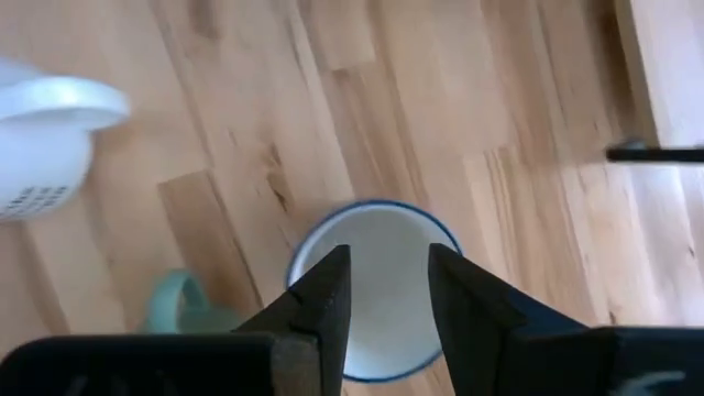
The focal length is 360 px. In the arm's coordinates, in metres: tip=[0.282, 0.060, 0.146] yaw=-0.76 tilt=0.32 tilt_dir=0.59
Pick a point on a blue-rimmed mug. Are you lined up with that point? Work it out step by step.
Blue-rimmed mug: pixel (378, 233)
Where the gripper would land: (372, 234)
Offset right in the image ≈ 0.003 m
Offset up in the image ≈ 0.000 m
Image right, in the arm's axes = (cos(yaw), sin(yaw)) = (cos(-0.76), sin(-0.76)) = (0.725, -0.689)
Image up, in the arm's axes = (-sin(yaw), cos(yaw)) = (0.689, 0.725)
Move = offset right × image right + offset up × image up = 0.003 × (0.725, -0.689) + 0.000 × (0.689, 0.725) = (0.002, -0.002) m
Goal = tip + move = (0.282, 0.060) + (0.002, -0.002) = (0.284, 0.058) m
Length of the move = √(0.002² + (-0.002)²) = 0.003 m
Lined up (within 0.02 m)? 0.003 < 0.02, so yes
